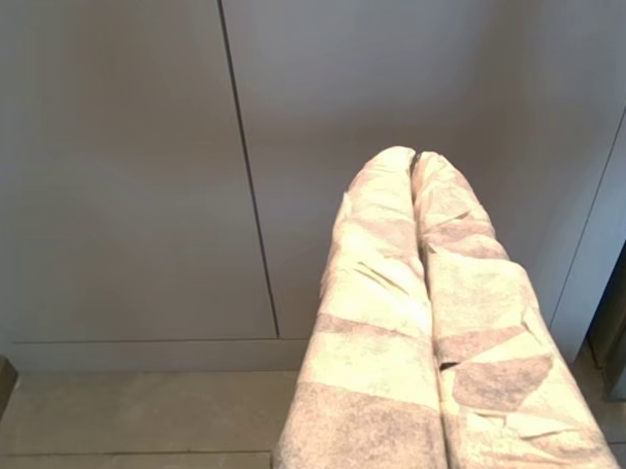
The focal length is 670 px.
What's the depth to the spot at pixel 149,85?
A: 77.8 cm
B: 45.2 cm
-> A
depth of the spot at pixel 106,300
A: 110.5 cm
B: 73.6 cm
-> A
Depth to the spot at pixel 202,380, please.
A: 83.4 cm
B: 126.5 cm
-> B
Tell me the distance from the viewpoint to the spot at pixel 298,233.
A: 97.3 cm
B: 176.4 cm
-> A
